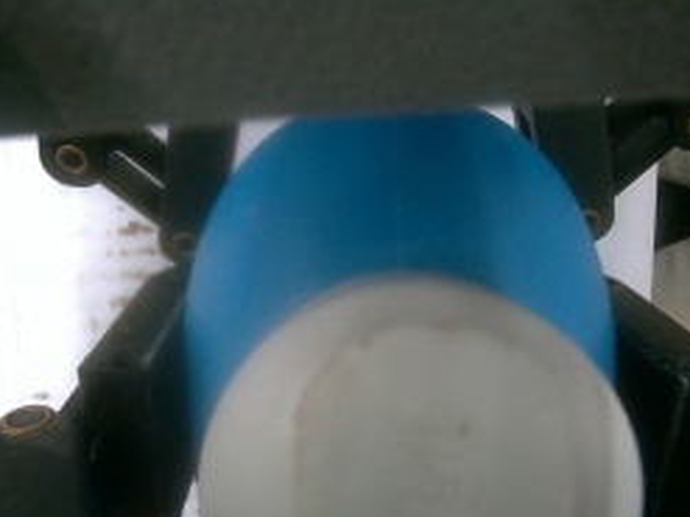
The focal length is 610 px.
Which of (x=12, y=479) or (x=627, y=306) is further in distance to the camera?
(x=627, y=306)

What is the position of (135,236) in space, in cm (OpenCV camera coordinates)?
(-9.9, -1.0, 28.2)

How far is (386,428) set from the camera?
0.06 metres

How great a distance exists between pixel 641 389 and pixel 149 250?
0.24 m

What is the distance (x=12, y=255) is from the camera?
0.930ft

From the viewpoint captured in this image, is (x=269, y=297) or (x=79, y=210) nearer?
(x=269, y=297)

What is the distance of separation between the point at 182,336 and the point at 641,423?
6.3 cm

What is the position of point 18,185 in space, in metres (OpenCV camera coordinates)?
(-0.156, -0.035, 0.282)

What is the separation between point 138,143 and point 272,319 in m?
0.05

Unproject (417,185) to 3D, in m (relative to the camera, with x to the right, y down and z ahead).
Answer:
(0.008, -0.008, 0.070)

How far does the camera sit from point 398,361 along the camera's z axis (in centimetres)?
6.2

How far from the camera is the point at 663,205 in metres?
0.49

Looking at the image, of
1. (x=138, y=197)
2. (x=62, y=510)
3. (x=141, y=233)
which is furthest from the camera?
(x=141, y=233)

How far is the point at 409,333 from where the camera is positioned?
2.46 inches

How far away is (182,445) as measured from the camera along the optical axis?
0.08m

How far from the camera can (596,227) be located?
4.60 inches

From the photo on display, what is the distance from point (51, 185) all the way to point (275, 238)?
0.767 feet

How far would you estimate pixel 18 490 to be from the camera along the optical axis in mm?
59

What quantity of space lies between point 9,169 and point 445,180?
10.77 inches

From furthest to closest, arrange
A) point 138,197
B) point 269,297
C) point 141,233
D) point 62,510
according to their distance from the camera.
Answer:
point 141,233, point 138,197, point 269,297, point 62,510

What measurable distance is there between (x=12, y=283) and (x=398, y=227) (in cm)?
27.3

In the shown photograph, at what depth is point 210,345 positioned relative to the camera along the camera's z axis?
0.245 feet

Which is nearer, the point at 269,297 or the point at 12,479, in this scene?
the point at 12,479
